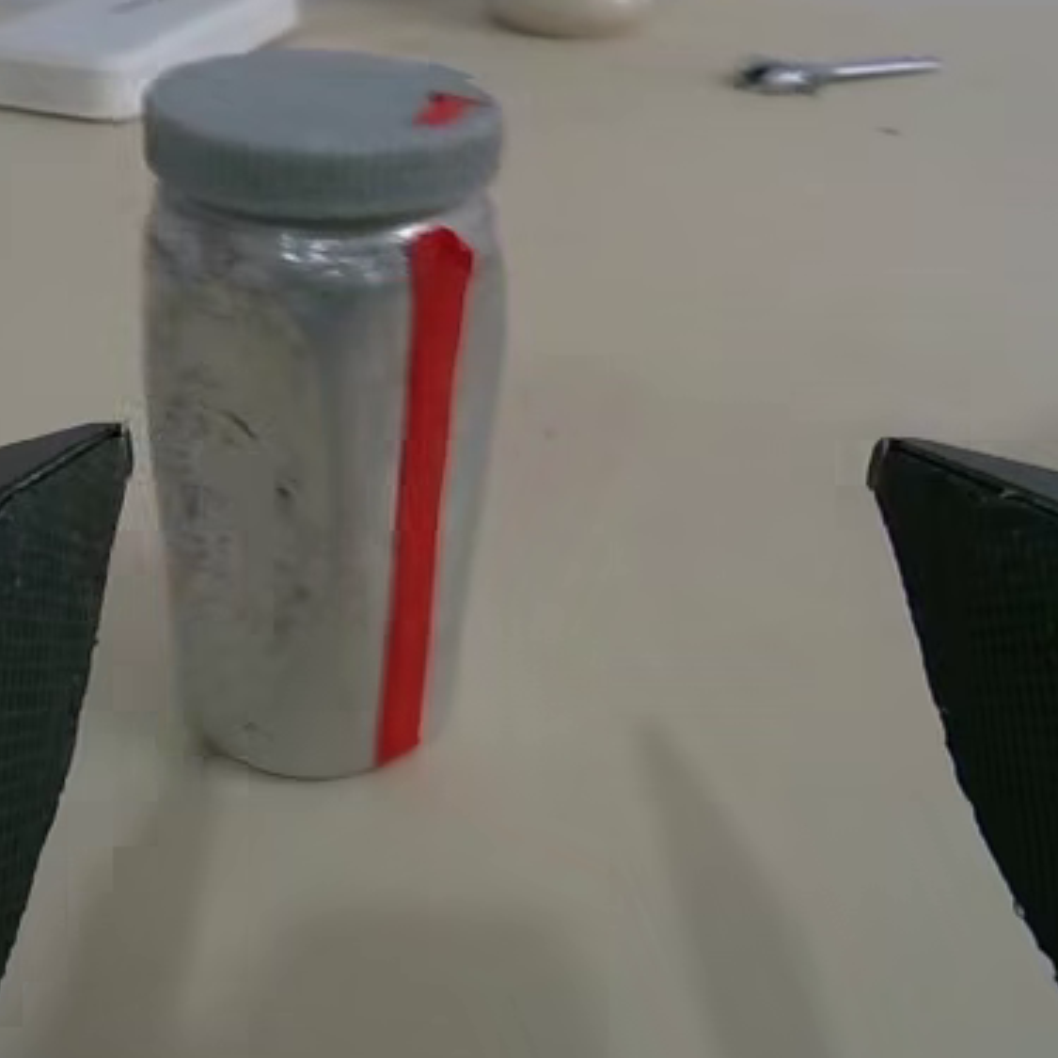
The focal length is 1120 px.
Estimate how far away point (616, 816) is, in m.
0.186
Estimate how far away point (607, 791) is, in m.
0.190
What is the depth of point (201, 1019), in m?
0.153
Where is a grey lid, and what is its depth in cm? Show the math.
Position in the image: (323, 131)
Opposite edges: (145, 138), (500, 138)
Span in pixels = 500 - 145 = 355 px
Real span ≈ 4.6 cm
Depth = focal length · real span / span in pixels = 1120 · 4.6 / 355 = 14.5 cm
